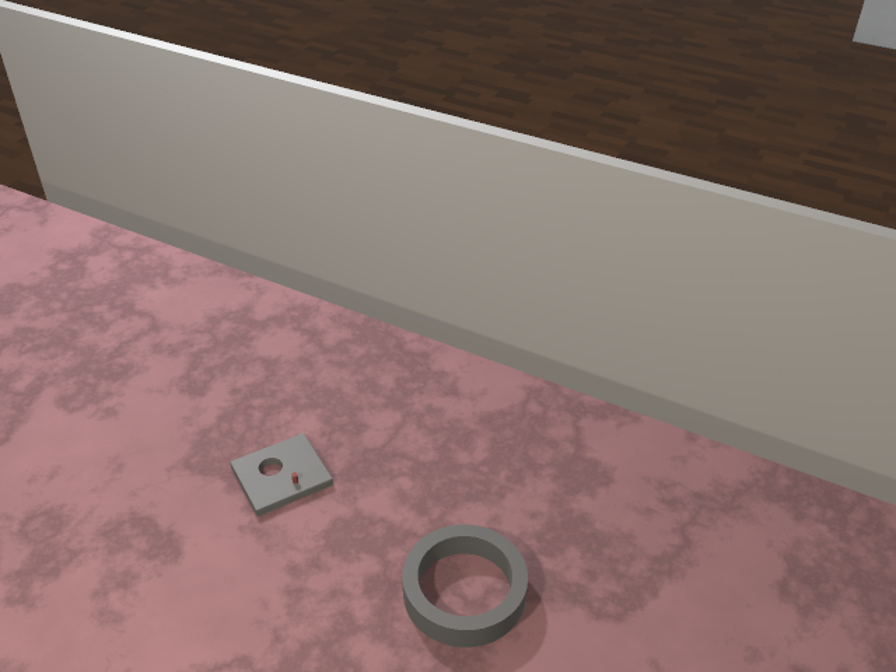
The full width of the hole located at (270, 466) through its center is 0.022 metres.
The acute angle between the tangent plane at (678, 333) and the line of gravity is 0°.
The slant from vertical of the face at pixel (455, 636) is 1°.
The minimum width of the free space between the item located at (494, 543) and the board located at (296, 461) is 0.113 metres.
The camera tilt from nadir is 50°.
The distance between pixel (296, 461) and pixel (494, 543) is 0.206 metres.
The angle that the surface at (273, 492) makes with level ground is 0°.
